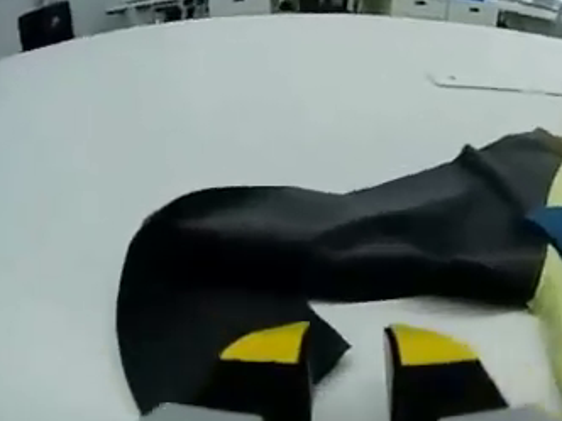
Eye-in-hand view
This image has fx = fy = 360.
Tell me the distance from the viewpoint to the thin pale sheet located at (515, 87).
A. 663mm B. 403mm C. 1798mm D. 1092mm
B
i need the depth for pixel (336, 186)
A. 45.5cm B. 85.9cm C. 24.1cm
C
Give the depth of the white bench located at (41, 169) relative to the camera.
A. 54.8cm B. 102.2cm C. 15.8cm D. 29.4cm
D
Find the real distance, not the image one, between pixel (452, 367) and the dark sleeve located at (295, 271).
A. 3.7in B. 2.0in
A
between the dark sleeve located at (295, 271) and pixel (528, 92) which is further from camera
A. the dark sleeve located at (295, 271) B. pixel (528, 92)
B
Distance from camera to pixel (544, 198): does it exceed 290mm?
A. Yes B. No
B
